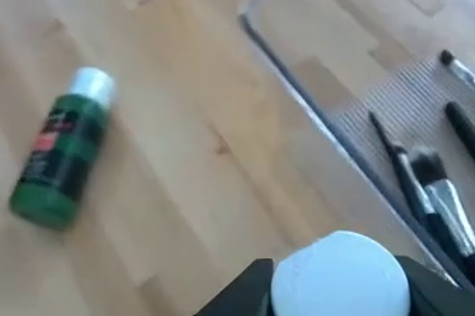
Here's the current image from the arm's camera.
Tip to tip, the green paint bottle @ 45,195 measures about 0.10 m.
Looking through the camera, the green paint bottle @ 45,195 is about 0.25 m away.
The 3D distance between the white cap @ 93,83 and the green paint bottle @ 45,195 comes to 0.08 m.
